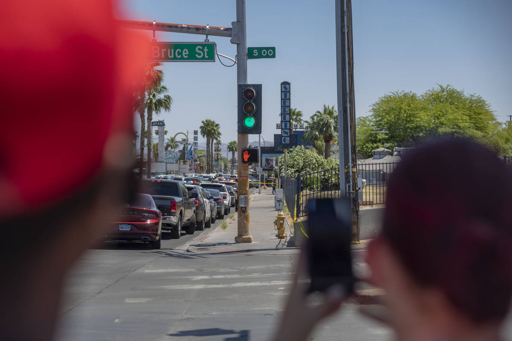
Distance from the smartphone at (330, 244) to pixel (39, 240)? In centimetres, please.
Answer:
46.4 cm
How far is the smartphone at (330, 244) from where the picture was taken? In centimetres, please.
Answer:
129.1 cm
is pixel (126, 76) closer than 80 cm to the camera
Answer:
Nope
